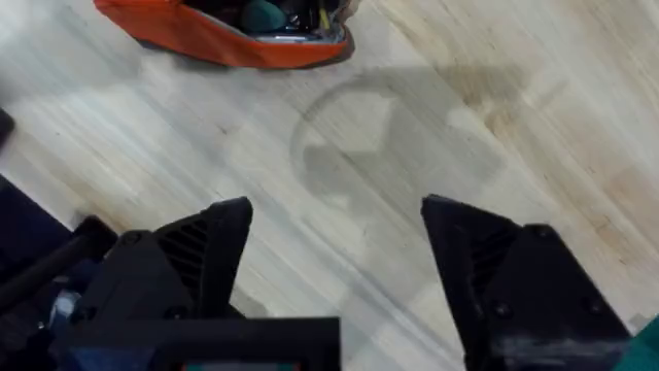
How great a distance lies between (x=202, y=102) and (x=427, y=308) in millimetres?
369

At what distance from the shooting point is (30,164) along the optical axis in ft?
1.49

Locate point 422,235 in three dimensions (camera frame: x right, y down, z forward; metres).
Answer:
(0.105, 0.067, 0.450)

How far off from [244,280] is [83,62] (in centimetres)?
31.3

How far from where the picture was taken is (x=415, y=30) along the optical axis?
1.269ft

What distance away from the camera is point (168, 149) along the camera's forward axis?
0.44 m

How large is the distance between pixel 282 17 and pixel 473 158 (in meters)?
0.25

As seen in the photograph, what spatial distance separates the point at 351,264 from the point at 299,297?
0.273 feet

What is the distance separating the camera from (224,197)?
45.0 cm

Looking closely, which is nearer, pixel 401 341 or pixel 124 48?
pixel 124 48

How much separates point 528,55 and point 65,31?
49.3 cm

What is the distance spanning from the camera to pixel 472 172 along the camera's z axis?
42.5cm

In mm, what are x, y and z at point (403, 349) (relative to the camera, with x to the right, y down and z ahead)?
(91, 225, 498)

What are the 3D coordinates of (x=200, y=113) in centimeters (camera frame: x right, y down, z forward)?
(-15.1, -7.4, 42.4)

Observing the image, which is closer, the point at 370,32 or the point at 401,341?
the point at 370,32

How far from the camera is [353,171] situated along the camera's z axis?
43.3 centimetres

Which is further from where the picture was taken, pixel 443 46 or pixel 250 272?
pixel 250 272

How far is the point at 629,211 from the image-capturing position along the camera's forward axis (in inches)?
16.82

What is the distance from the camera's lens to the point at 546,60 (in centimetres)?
38.8

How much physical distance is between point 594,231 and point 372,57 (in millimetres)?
326

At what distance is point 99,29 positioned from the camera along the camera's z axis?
40.4 centimetres
